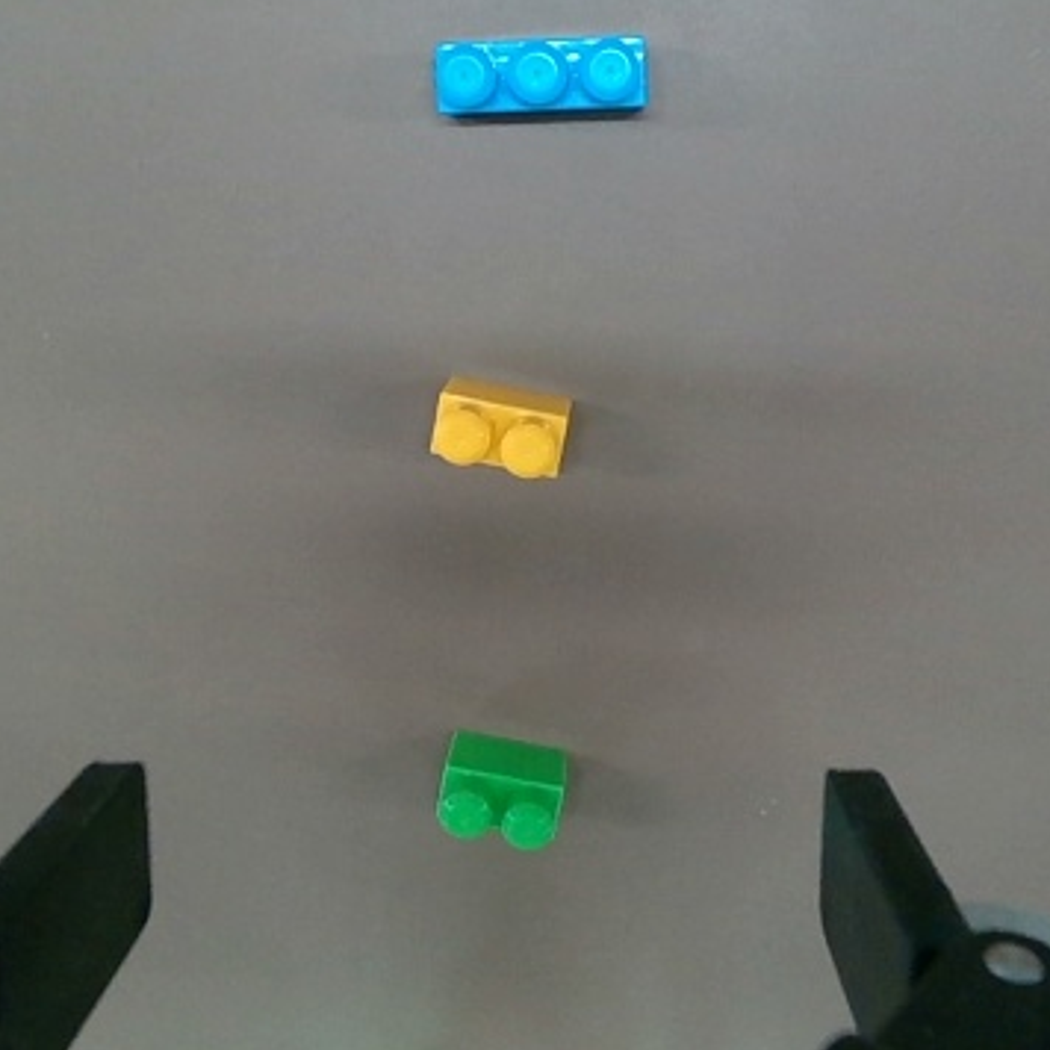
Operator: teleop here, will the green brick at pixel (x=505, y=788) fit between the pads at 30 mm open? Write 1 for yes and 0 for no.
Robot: 0
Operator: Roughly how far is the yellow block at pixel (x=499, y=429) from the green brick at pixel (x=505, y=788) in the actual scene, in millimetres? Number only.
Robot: 188
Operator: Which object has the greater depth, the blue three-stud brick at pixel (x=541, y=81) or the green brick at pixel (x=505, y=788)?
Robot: green brick
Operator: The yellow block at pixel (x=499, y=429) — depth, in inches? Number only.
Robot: 21.5
